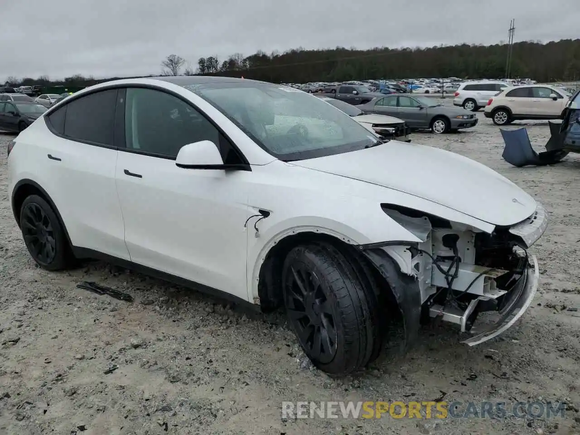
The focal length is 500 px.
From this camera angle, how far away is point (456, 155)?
3562 millimetres

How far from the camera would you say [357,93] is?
2788 centimetres

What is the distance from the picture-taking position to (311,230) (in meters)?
2.57

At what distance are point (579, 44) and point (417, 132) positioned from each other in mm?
69045

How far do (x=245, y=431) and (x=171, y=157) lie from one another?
1.73 meters

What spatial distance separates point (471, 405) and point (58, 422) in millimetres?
2059

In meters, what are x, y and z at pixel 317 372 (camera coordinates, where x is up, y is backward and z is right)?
(-0.88, -2.84, 0.16)

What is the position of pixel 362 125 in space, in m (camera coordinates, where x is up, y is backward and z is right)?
(0.71, -3.87, 0.56)

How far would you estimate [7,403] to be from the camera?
262 cm

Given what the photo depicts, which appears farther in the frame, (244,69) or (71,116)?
(244,69)

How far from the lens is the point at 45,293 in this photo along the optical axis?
3975 mm

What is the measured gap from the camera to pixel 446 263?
8.48 ft

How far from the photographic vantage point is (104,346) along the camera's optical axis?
316 centimetres

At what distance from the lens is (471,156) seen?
38.1 ft

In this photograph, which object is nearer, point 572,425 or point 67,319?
point 572,425

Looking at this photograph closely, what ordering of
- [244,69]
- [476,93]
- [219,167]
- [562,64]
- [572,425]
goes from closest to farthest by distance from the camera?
1. [572,425]
2. [219,167]
3. [476,93]
4. [244,69]
5. [562,64]

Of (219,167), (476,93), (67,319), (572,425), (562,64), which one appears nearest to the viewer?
(572,425)

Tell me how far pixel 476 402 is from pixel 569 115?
327 inches

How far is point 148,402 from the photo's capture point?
260 centimetres

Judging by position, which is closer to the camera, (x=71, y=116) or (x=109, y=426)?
(x=109, y=426)

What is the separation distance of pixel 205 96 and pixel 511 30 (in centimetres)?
7981

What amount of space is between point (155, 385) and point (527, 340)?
2261 mm

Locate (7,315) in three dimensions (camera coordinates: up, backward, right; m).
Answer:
(-0.70, -3.62, -2.03)
